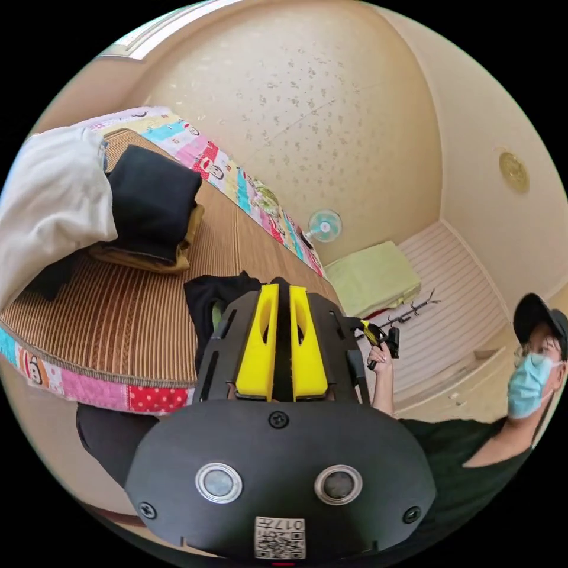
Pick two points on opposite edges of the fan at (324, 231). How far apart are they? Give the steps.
Actual size ≈ 35.6 cm
Edge pixels: (310, 217), (333, 240)
Size in the image = √((333 - 310)² + (240 - 217)²) = 33 px
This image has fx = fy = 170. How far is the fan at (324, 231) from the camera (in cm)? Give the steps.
Distance from the camera = focal length × actual size / size in the image = 170 × 35.6 / 33 = 183.4 cm
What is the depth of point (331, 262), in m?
2.666
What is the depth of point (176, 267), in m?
0.324
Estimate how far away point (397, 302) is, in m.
2.242
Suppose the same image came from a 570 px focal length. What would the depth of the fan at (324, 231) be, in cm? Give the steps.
Distance from the camera = focal length × actual size / size in the image = 570 × 35.6 / 33 = 614.9 cm
